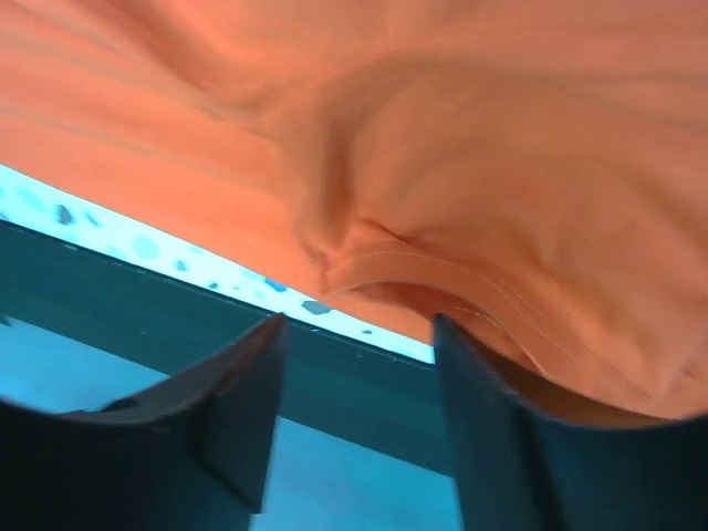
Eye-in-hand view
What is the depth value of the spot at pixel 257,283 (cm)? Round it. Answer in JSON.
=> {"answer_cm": 23}
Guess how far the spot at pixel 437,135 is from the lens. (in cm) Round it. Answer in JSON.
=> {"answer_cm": 14}
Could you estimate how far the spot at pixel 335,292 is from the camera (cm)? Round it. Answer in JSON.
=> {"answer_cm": 18}
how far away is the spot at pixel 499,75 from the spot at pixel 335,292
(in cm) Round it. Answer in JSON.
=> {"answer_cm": 10}
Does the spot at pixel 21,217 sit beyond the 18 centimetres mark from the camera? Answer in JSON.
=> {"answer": true}
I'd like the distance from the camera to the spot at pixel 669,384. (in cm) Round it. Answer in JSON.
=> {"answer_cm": 17}
